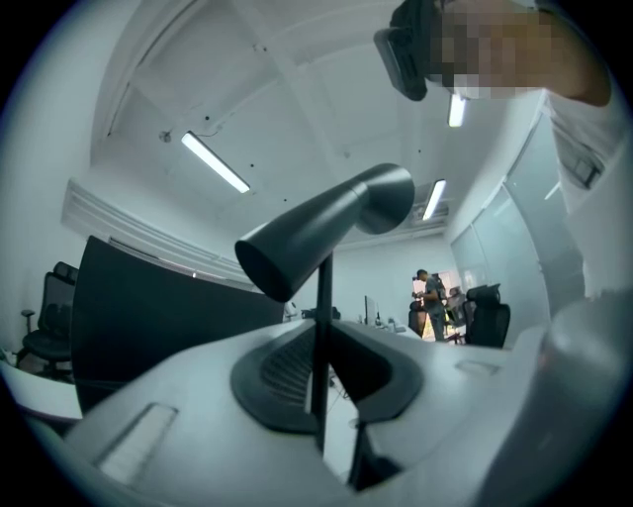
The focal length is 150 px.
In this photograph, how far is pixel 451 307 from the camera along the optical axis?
252.5 centimetres

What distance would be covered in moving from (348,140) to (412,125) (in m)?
1.072

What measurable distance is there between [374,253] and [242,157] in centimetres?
399.2

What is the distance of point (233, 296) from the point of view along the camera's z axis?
0.363m

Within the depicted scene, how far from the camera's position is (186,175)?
2155 mm

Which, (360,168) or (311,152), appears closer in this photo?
(311,152)

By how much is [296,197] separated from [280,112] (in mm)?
1797

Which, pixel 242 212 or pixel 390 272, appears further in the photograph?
pixel 390 272

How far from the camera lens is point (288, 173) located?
104.66 inches

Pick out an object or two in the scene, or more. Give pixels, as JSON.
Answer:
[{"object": "table lamp", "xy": [317, 233]}]

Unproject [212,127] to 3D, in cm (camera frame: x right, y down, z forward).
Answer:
(-150.0, -174.0, 148.6)

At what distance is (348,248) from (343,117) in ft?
10.748

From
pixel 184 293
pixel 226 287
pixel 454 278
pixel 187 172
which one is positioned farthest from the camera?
pixel 454 278

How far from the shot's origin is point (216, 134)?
1696mm

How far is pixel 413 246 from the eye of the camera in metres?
3.882

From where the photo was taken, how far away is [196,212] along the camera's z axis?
2558 mm

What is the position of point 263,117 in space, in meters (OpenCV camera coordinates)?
(-0.785, -1.910, 1.658)

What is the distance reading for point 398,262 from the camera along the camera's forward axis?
3912 mm
